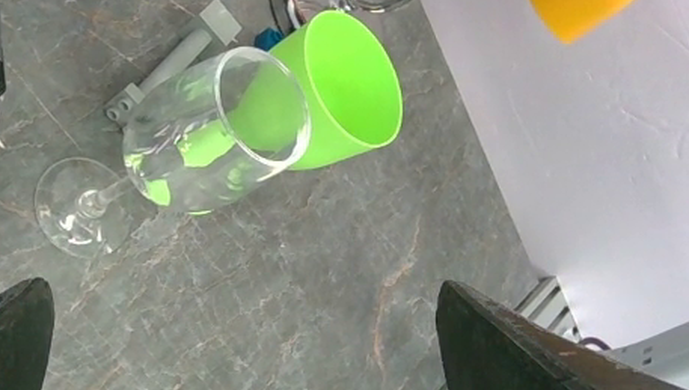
[request] What is the true 3D distance from the point at (623, 85) to the point at (213, 217), in inches?
[reply] 20.5 inches
[request] What's the depth of the point at (487, 83) in this frame, in inches?
[reply] 33.7 inches
[request] Is it the case that the point at (324, 237) lies farther from the camera than the point at (543, 378)? Yes or no?
[reply] yes
[request] Estimate the real-world distance between the point at (543, 378) and the point at (478, 32). I need it in inches.
[reply] 31.3 inches
[request] What depth would a depth sensor at the camera report for the point at (106, 130), in inches?
[reply] 17.1 inches
[request] how much further is the point at (623, 85) than the point at (213, 217) from the cam
I need it in inches.
[reply] 11.5 inches
[request] Straight-line distance, the point at (487, 83) to the point at (106, 130), in inches?
[reply] 21.7 inches
